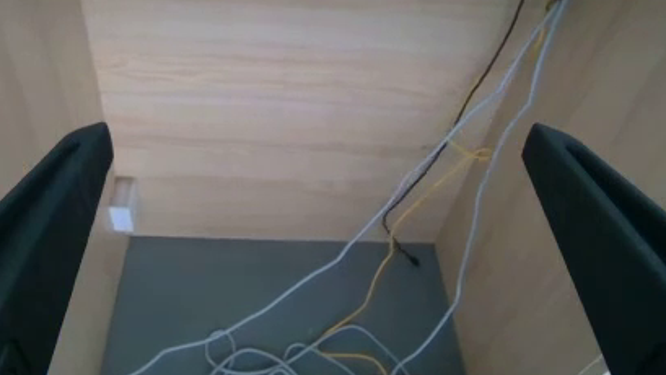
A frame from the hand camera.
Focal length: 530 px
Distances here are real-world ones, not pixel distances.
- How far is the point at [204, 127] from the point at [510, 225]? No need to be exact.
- About 60 cm
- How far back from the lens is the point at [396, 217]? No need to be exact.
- About 133 cm
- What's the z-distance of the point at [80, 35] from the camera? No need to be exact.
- About 86 cm
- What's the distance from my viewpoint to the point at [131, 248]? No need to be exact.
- About 128 cm
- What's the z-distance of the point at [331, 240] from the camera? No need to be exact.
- About 137 cm
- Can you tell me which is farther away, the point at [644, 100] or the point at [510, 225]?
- The point at [510, 225]
